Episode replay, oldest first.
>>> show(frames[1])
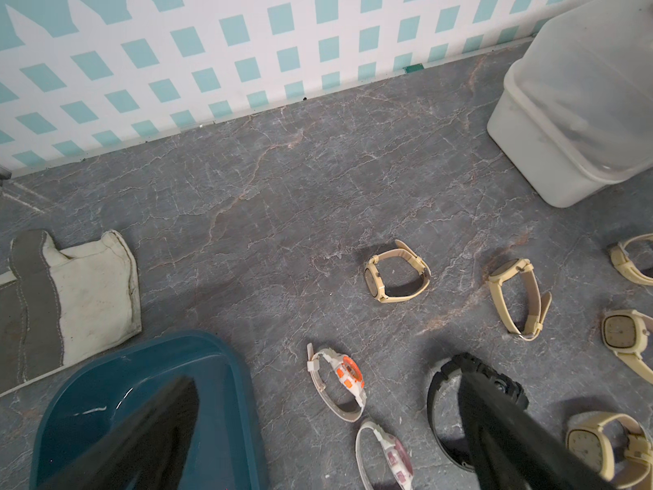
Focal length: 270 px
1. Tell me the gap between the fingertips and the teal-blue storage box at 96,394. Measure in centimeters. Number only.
27.6
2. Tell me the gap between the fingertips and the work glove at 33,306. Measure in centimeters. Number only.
40.2
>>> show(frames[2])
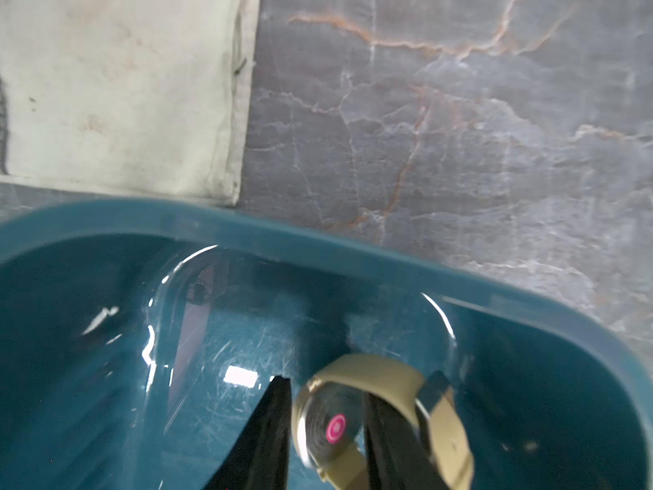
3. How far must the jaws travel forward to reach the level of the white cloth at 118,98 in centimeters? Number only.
4.6
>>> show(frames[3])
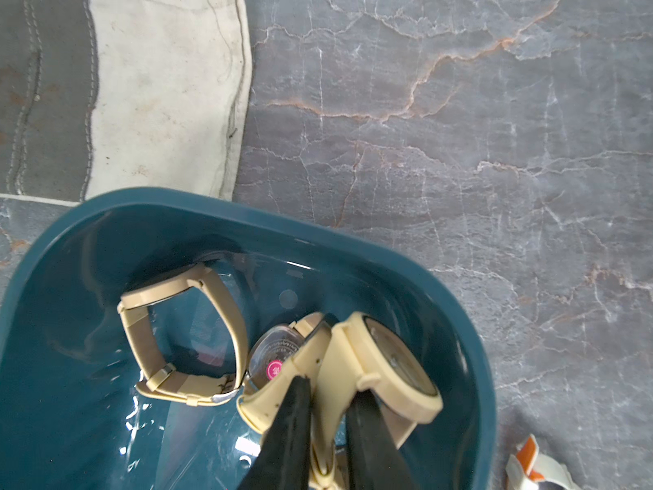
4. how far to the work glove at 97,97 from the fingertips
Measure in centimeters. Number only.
19.1
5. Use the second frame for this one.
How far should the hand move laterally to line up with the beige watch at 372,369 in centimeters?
1.7 to the right
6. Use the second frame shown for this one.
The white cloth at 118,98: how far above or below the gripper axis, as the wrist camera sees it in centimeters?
8.6 up
